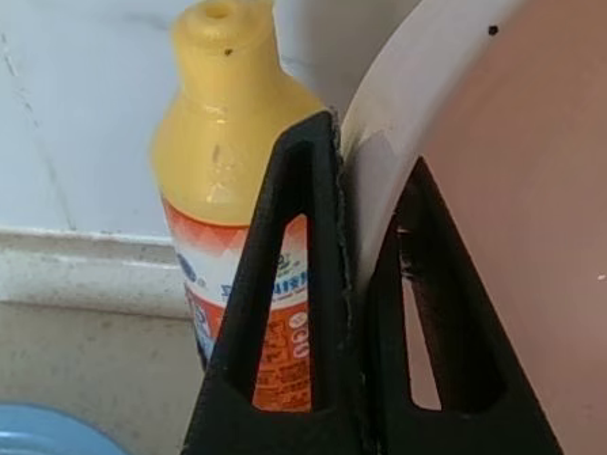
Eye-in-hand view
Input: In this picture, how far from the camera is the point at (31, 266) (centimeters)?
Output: Around 48.5 cm.
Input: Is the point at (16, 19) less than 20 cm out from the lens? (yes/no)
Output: No
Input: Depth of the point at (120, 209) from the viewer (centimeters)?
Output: About 45.8 cm.
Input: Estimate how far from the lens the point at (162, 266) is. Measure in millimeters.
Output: Approximately 467 mm.
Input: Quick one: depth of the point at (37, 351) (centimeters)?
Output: Roughly 48.4 cm from the viewpoint.
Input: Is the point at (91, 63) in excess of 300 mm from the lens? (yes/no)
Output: Yes
